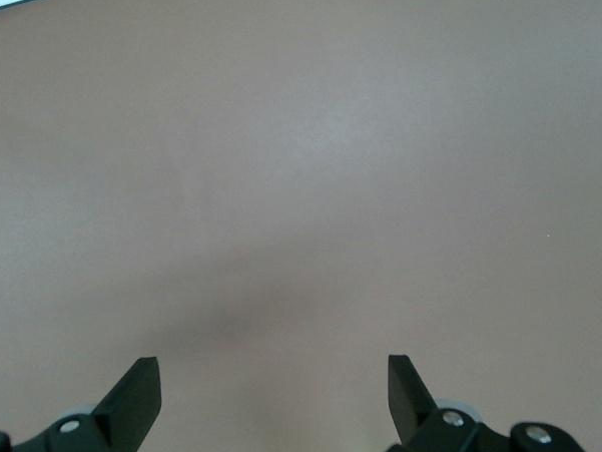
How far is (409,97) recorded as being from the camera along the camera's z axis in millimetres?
615

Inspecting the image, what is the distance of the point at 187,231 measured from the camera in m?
0.642

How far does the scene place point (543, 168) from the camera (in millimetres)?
630

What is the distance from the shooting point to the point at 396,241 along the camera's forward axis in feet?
2.115

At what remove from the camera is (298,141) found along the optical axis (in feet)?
2.048

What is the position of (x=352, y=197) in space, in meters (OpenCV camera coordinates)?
(0.084, -0.046, 0.636)

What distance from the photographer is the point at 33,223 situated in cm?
63.9

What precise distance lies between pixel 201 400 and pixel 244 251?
10.94 inches

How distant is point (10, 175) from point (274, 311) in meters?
0.490

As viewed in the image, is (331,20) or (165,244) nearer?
(331,20)

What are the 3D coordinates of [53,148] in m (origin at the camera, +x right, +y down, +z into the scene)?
(-0.403, -0.126, 0.624)

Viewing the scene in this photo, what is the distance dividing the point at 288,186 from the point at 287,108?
0.125 meters

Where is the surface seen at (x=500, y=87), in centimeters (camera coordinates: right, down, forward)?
(31.9, -22.1, 61.4)

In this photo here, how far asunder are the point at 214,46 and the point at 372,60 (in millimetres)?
249

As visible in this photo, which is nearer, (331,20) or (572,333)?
(331,20)

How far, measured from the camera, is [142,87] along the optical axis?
2.009 ft

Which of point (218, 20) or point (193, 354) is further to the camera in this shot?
point (193, 354)

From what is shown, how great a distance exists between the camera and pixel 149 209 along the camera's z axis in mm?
637

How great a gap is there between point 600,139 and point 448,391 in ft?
1.608

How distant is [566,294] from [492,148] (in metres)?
0.282

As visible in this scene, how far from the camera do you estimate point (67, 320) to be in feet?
2.164
